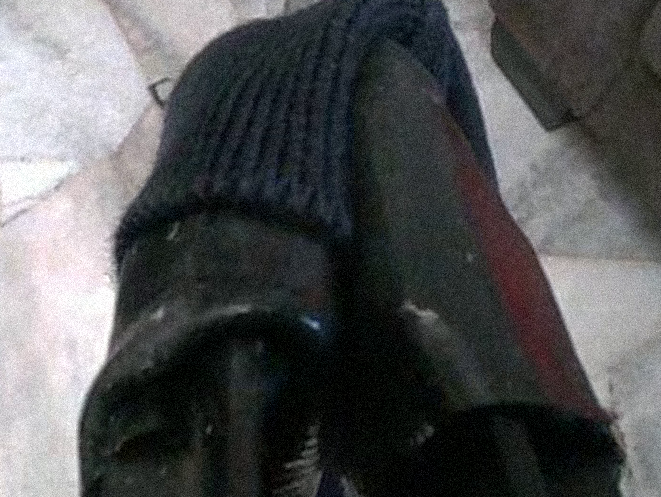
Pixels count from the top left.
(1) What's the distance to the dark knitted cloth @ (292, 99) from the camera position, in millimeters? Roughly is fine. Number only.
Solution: 66
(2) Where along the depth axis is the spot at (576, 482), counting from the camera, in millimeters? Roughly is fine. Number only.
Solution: 80
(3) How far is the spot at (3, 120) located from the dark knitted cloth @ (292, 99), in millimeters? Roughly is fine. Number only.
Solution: 814
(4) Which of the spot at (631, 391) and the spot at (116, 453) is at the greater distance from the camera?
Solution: spot at (631, 391)
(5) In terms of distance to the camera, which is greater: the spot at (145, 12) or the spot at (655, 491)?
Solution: spot at (145, 12)
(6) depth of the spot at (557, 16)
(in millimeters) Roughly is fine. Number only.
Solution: 693
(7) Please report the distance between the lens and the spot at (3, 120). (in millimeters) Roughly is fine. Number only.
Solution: 792
